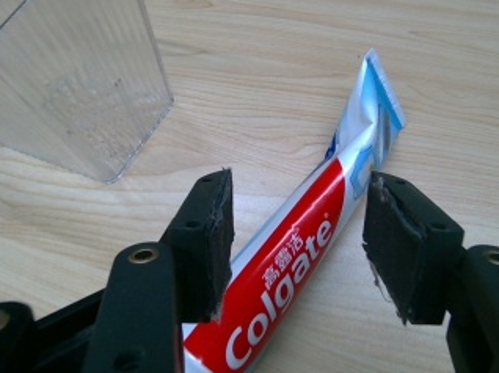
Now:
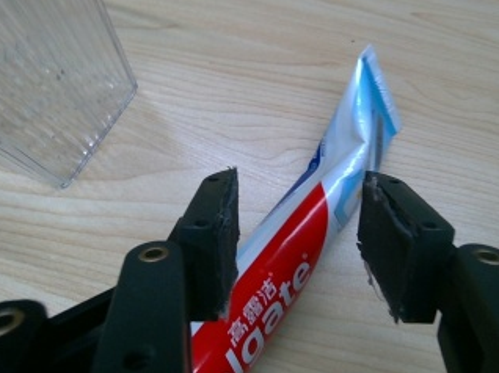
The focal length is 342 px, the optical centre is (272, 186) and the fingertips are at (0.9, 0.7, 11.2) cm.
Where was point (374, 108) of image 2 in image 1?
[380, 103]
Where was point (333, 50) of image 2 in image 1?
[342, 64]
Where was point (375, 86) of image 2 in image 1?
[380, 84]
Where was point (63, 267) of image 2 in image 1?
[112, 247]
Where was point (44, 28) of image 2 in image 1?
[96, 59]
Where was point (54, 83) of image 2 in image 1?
[103, 101]
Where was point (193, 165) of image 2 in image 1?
[223, 160]
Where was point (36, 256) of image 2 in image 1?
[89, 238]
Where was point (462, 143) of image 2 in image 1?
[462, 134]
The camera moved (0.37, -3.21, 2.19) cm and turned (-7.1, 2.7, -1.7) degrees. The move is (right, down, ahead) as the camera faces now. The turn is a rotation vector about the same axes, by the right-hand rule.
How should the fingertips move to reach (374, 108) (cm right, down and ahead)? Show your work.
Same point in image 1: (380, 103)
Lens distortion: small
Corrected for the turn = (380, 103) rotated by (7.1, -2.7, 1.7) degrees = (369, 61)
Shift in y = 61 - 108 = -47 px
Pixels from centre = 61 - 186 = -125 px
Depth = (focal length · move down - pixels from centre · move ahead) / shift = (342 · (-3.21) - (-125) · 2.19) / (-47) = (-1097.82 - (-273.75)) / (-47) = -824.07 / (-47) = 17.5 cm
Right of the camera = (x - centre x) · depth / focal length = (374 - 272) · 17.5 / 342 = 5.2 cm
Down from the camera = (y - centre y) · depth / focal length = (108 - 186) · 17.5 / 342 = -4.0 cm
From the fingertips = (right, down, depth) - fingertips = (5.2, -4.0, 17.5) - (0.9, 0.7, 11.2) = (4.3, -4.7, 6.3) cm
Between the fingers? no
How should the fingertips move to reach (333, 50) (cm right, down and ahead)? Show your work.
Same point in image 1: (342, 64)
Lens distortion: small
Corrected for the turn = (342, 64) rotated by (7.1, -2.7, 1.7) degrees = (333, 17)
Shift in y = 17 - 50 = -33 px
Pixels from centre = 17 - 186 = -169 px
Depth = (focal length · move down - pixels from centre · move ahead) / shift = (342 · (-3.21) - (-169) · 2.19) / (-33) = (-1097.82 - (-370.11)) / (-33) = -727.71 / (-33) = 22.1 cm
Right of the camera = (x - centre x) · depth / focal length = (333 - 272) · 22.1 / 342 = 3.9 cm
Down from the camera = (y - centre y) · depth / focal length = (50 - 186) · 22.1 / 342 = -8.8 cm
From the fingertips = (right, down, depth) - fingertips = (3.9, -8.8, 22.1) - (0.9, 0.7, 11.2) = (3.0, -9.5, 10.9) cm
Between the fingers? no
